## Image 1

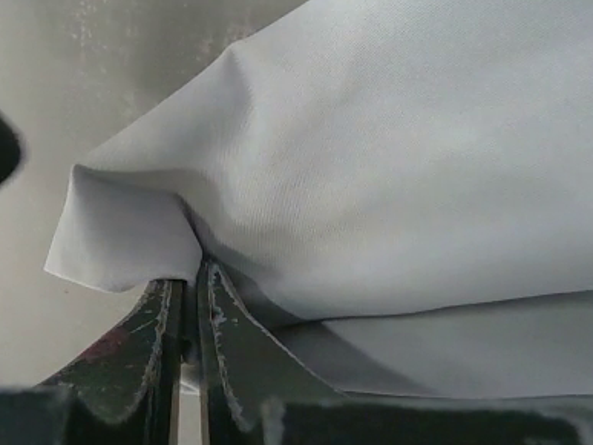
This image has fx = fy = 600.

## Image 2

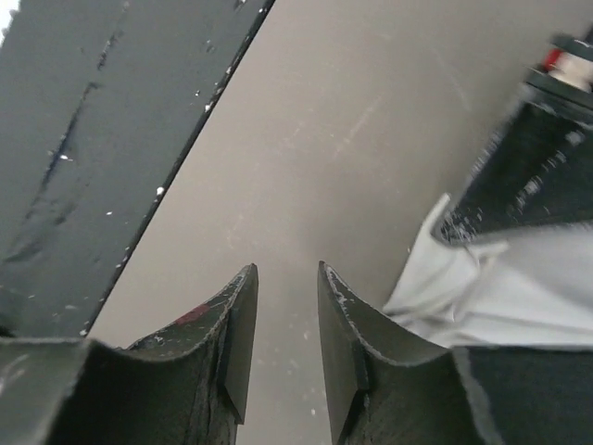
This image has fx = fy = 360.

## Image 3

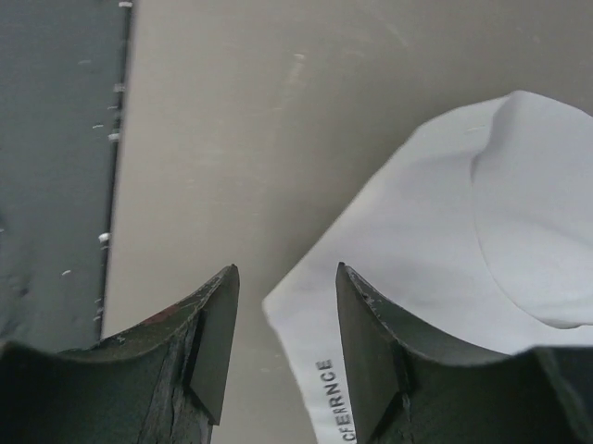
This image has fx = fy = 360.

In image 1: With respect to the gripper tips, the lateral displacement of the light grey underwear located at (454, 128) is 4.4 cm right.
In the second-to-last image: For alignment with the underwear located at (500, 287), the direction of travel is right.
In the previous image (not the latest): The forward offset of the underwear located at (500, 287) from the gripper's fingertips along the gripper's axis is 1.9 cm.
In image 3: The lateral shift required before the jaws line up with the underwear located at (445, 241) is 7.5 cm right.
